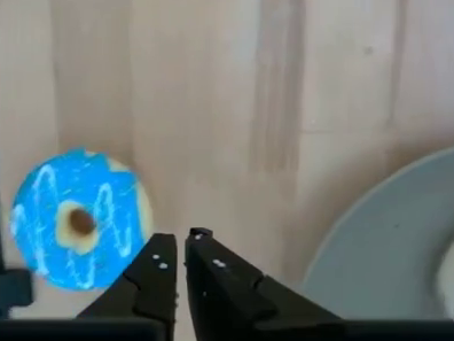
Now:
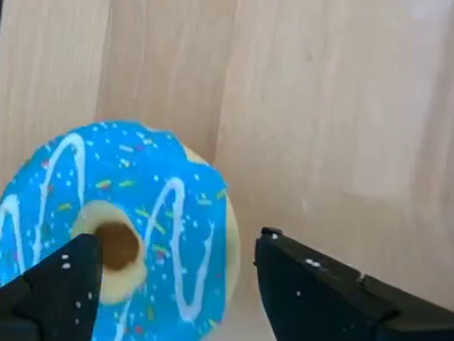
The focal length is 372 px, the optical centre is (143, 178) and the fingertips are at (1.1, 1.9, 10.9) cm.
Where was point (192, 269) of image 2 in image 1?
[122, 230]
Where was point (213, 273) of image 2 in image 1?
[134, 230]
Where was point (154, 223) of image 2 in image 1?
[98, 209]
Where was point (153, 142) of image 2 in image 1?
[90, 164]
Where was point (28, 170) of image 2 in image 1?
[24, 189]
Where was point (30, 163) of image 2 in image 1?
[25, 184]
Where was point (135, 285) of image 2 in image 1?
[95, 242]
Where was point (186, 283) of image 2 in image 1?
[121, 237]
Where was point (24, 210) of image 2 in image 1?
[28, 212]
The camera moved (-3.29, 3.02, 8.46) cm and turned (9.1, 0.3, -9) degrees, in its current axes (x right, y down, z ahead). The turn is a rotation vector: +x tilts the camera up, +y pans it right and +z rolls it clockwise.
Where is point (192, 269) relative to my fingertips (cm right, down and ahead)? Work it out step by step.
In image 1: (122, 230)
Lens distortion: small
Corrected for the turn = (122, 230) rotated by (-9.1, -0.3, 9) degrees = (106, 288)
Disparity in x = 106 - 192 = -86 px
Pixels from centre = 106 - 143 = -37 px
Depth = (focal length × move right - pixels from centre × move ahead) / disparity = (372 × (-3.29) - (-37) × 8.46) / (-86) = (-1223.88 - (-313.02)) / (-86) = -910.86 / (-86) = 10.6 cm
Right of the camera = (x - centre x) × depth / focal length = (192 - 143) × 10.6 / 372 = 1.4 cm
Down from the camera = (y - centre y) × depth / focal length = (269 - 178) × 10.6 / 372 = 2.6 cm
From the fingertips = (right, down, depth) - fingertips = (1.4, 2.6, 10.6) - (1.1, 1.9, 10.9) = (0.3, 0.7, -0.3) cm
Would closing now pinch that exact spot? yes
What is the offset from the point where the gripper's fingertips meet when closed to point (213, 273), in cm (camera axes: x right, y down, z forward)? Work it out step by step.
In image 1: (134, 230)
Lens distortion: small
Corrected for the turn = (134, 230) rotated by (-9.1, -0.3, 9) degrees = (119, 290)
Disparity in x = 119 - 213 = -94 px
Pixels from centre = 119 - 143 = -24 px
Depth = (focal length × move right - pixels from centre × move ahead) / disparity = (372 × (-3.29) - (-24) × 8.46) / (-94) = (-1223.88 - (-203.04)) / (-94) = -1020.84 / (-94) = 10.9 cm
Right of the camera = (x - centre x) × depth / focal length = (213 - 143) × 10.9 / 372 = 2.1 cm
Down from the camera = (y - centre y) × depth / focal length = (273 - 178) × 10.9 / 372 = 2.8 cm
From the fingertips = (right, down, depth) - fingertips = (2.1, 2.8, 10.9) - (1.1, 1.9, 10.9) = (1.0, 0.9, 0.0) cm
Would closing now pinch that exact spot? yes
